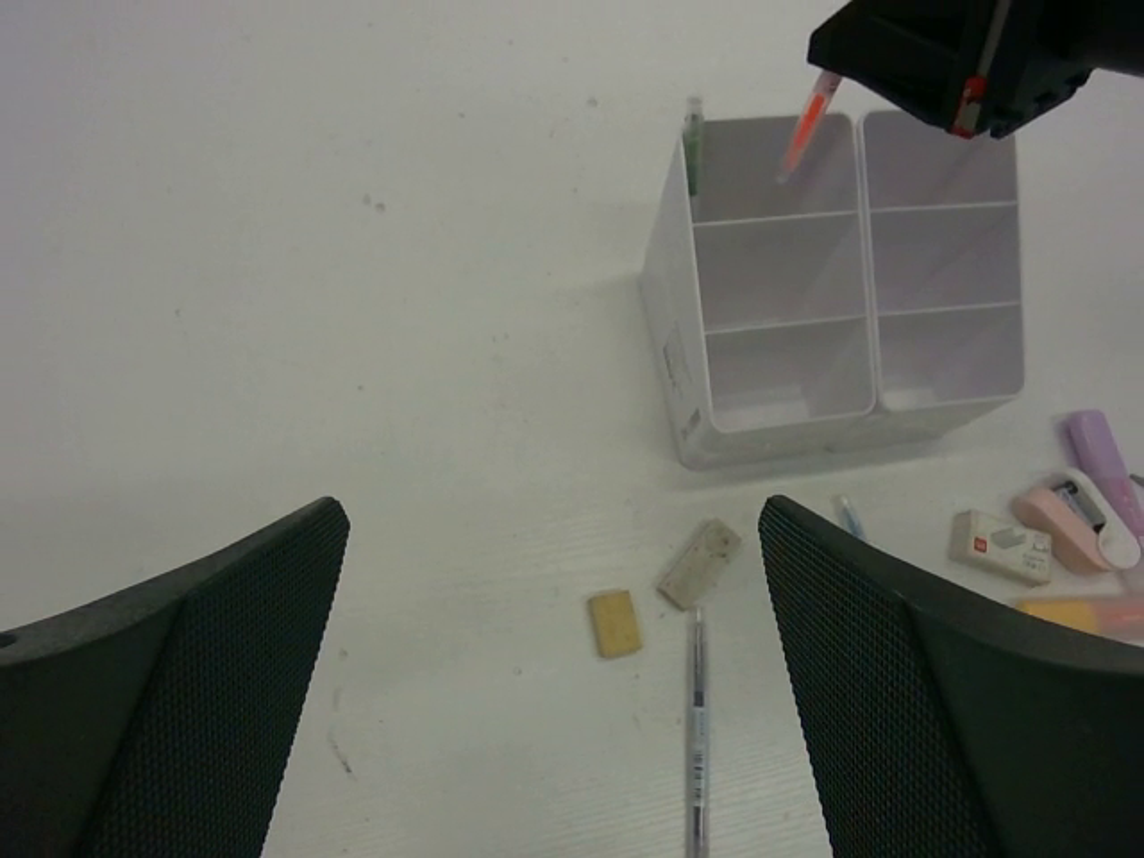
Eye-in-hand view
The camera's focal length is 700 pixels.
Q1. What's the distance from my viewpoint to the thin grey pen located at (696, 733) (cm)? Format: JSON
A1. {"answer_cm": 37}

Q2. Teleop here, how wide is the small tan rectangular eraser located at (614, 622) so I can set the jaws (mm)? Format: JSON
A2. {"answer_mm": 25}

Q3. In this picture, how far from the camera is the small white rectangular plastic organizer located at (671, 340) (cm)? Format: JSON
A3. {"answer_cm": 41}

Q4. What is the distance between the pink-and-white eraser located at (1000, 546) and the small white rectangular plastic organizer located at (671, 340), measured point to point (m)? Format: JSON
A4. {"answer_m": 0.23}

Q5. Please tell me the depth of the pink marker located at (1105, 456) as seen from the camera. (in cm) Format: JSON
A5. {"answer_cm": 44}

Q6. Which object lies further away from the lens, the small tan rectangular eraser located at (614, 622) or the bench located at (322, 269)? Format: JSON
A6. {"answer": "bench"}

